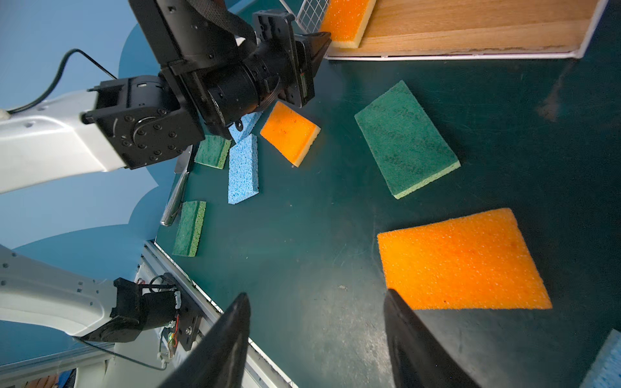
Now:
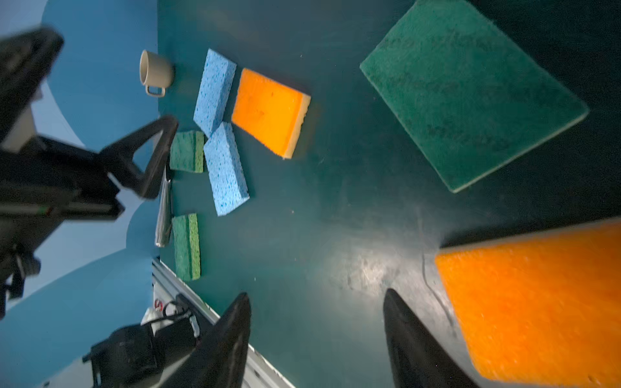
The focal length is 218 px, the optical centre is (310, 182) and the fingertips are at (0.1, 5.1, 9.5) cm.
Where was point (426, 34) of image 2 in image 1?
[392, 107]
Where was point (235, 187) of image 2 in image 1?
[249, 182]
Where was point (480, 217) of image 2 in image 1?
[408, 215]
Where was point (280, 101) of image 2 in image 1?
[299, 126]
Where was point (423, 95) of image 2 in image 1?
[385, 139]
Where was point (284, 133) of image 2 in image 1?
[297, 149]
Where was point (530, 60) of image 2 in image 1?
[436, 130]
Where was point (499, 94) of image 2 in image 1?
[421, 145]
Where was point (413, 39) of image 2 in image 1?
[385, 108]
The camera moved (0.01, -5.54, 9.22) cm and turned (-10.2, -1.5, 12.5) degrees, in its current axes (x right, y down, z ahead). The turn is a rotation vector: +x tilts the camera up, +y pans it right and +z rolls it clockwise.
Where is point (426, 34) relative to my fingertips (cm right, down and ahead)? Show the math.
In image 1: (392, 107)
Lens distortion: small
Without the rotation = (392, 107) rotated by (10.2, 1.5, -12.5) degrees = (382, 40)
Shift in x = 382 − 426 = -44 px
Pixels from centre = 382 − 310 = 72 px
Depth = (focal length × move right − pixels from centre × move ahead) / shift = (218 × 0.01 − 72 × 9.22) / (-44) = (2.18 − 663.84) / (-44) = -661.66 / (-44) = 15.0 cm
Right of the camera ≈ 8.0 cm
Down from the camera ≈ -9.5 cm
Offset = (right, down, depth) − fingertips = (8.0, -9.5, 15.0) − (0.1, 5.1, 9.5) = (7.9, -14.6, 5.5) cm
Between the fingers? no
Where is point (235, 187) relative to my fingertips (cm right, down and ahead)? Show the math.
In image 1: (249, 182)
Lens distortion: small
Without the rotation = (249, 182) rotated by (10.2, 1.5, -12.5) degrees = (252, 156)
Shift in y = 156 − 187 = -31 px
Pixels from centre = 156 − 182 = -26 px
Depth = (focal length × move down − pixels from centre × move ahead) / shift = (218 × (-5.54) − (-26) × 9.22) / (-31) = (-1207.72 − (-239.72)) / (-31) = -968 / (-31) = 31.2 cm
Right of the camera ≈ -10.9 cm
Down from the camera ≈ 0.6 cm
Offset = (right, down, depth) − fingertips = (-10.9, 0.6, 31.2) − (0.1, 5.1, 9.5) = (-11.0, -4.5, 21.7) cm
Between the fingers? no
